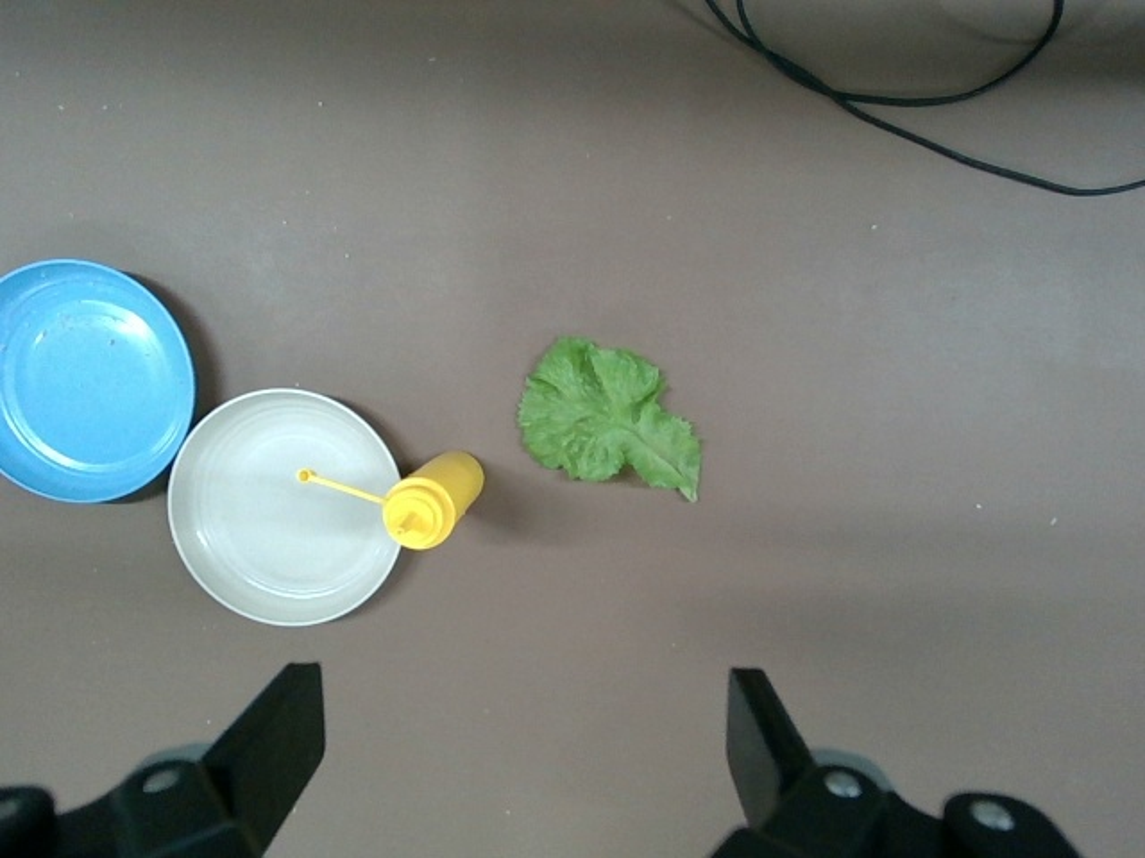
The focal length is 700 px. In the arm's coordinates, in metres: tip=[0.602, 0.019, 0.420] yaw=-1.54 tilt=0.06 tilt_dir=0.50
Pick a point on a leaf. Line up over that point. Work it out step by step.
Leaf: at (594, 419)
Spot straight below the gripper: (572, 473)
Offset right in the image ≈ 0.018 m
Offset up in the image ≈ 0.044 m
Image right, in the arm's axes = (cos(yaw), sin(yaw)) = (cos(-1.54), sin(-1.54)) = (0.031, -1.000)
Image up, in the arm's axes = (-sin(yaw), cos(yaw)) = (1.000, 0.031)
Move = offset right · image right + offset up · image up = 0.018 · (0.031, -1.000) + 0.044 · (1.000, 0.031) = (0.045, -0.017) m
Goal = tip + move = (0.602, 0.019) + (0.045, -0.017) = (0.647, 0.002) m
Distance to move = √(0.045² + (-0.017)²) = 0.048 m
Lined up before the move (within 0.02 m)? 0.048 ≥ 0.02, so no
